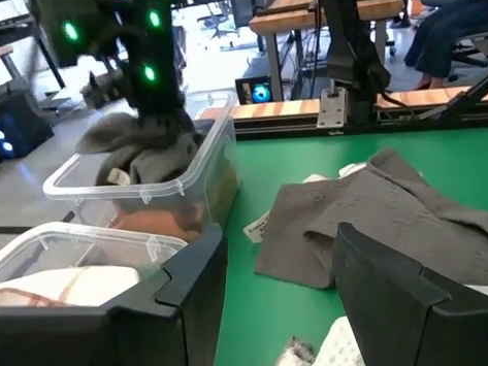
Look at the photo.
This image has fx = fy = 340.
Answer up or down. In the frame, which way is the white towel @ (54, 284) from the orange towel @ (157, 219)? down
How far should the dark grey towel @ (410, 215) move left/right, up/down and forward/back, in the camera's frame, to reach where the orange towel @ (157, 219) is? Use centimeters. left by 25.3, then down by 0.8, then forward by 5.3
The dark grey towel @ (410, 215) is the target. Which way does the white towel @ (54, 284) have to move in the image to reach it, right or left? right
